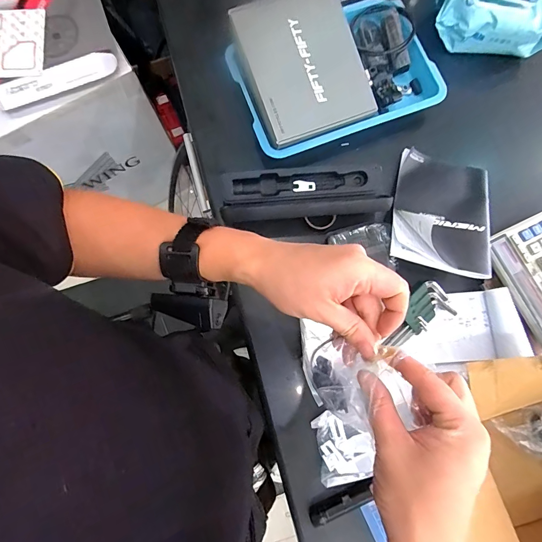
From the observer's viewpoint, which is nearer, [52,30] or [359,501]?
[359,501]

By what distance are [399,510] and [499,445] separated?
0.401 meters

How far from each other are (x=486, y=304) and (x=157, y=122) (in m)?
0.991

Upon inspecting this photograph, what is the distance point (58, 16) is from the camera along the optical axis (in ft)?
2.510

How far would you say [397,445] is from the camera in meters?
0.228

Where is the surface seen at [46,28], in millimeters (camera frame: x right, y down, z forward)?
(-512, -551, 767)

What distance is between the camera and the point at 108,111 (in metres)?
0.901

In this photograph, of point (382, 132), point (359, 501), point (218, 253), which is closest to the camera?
point (218, 253)

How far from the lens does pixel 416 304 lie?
0.488 m

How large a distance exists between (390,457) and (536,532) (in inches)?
15.84

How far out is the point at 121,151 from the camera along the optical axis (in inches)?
42.23

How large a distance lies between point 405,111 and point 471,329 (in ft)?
1.189

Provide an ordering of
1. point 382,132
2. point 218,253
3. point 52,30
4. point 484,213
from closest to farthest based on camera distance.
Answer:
point 218,253 → point 484,213 → point 382,132 → point 52,30

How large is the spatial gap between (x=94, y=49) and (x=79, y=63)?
4.6 centimetres

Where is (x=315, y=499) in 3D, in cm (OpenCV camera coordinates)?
(6.4, 32.8, 48.4)

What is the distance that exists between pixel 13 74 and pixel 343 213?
2.626 ft

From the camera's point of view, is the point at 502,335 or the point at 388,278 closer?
the point at 388,278

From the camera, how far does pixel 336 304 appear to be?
27.5 centimetres

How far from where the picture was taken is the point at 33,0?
2.492ft

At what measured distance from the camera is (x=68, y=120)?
2.847 feet

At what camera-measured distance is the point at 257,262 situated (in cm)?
28.2

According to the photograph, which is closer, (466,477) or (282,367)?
(466,477)

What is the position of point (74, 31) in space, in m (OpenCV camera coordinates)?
(-0.452, -0.551, 0.777)
